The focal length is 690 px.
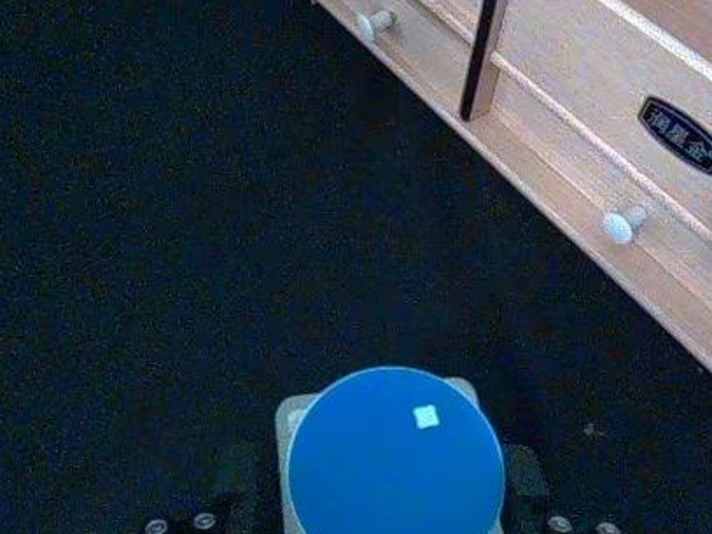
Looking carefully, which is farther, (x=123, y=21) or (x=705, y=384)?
(x=123, y=21)

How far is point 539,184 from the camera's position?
0.906 ft

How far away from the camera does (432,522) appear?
163mm

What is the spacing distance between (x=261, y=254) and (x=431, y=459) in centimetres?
12.0

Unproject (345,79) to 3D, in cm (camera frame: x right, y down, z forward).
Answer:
(-0.5, -8.6, 31.2)

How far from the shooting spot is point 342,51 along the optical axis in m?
0.322

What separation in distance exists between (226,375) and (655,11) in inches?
8.24

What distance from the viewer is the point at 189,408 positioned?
23.2cm

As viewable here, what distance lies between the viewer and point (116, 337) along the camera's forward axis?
24.4 centimetres

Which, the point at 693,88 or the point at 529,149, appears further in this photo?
the point at 529,149

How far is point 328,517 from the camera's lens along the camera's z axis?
0.165 metres

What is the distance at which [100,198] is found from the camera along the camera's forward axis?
274 millimetres

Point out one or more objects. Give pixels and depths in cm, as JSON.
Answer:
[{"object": "blue lid", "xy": [396, 480], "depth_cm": 16.6}]

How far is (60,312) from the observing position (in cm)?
24.8

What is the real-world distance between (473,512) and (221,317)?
125mm

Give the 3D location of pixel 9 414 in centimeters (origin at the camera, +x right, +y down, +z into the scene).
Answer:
(-11.6, 4.9, 22.8)

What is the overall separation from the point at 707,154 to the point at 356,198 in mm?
128

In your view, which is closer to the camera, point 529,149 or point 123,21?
point 529,149
